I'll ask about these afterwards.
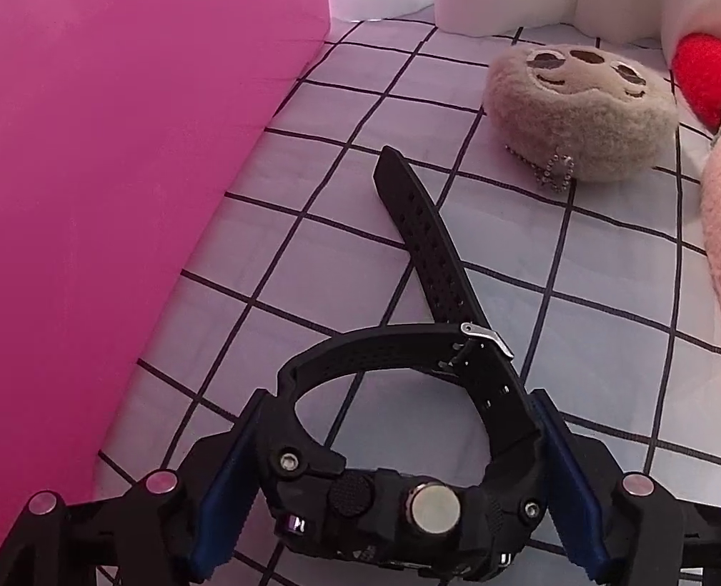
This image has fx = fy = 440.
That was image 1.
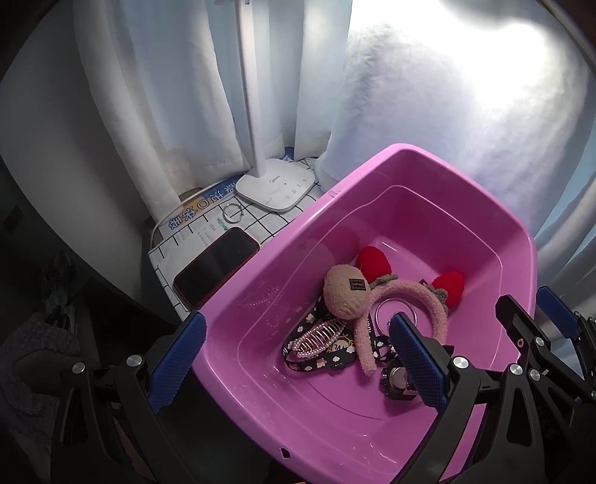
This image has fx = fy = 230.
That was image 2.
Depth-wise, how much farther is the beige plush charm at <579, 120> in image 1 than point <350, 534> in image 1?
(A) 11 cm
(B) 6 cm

(B) 6 cm

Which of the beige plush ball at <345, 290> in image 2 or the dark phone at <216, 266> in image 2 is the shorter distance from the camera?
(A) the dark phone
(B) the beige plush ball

(B) the beige plush ball

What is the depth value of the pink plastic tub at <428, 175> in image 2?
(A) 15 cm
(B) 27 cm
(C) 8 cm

(B) 27 cm

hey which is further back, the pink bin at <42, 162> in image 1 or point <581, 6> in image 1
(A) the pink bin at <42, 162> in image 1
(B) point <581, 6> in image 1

(B) point <581, 6> in image 1

